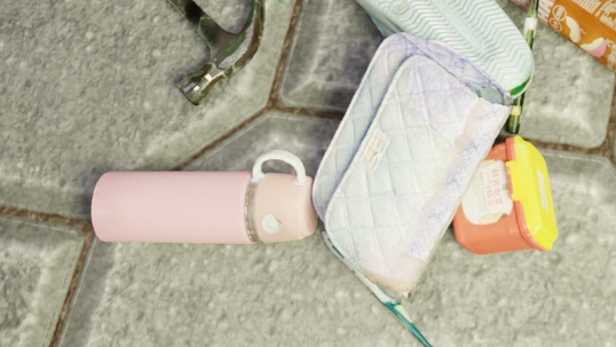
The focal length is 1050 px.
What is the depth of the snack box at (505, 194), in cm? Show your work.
Opposite edges: (508, 136), (508, 251)
Actual span across the view ≈ 10.0 cm
Apparent span = 251 − 136 = 115 px
Depth = focal length × actual span / apparent span = 1050 × 10.0 / 115 = 91.3 cm
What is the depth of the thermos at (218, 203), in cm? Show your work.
Opposite edges: (90, 211), (311, 193)
Actual span across the view ≈ 20.1 cm
Apparent span = √((311 − 90)² + (211 − 193)²) = 222 px
Depth = focal length × actual span / apparent span = 1050 × 20.1 / 222 = 95.1 cm
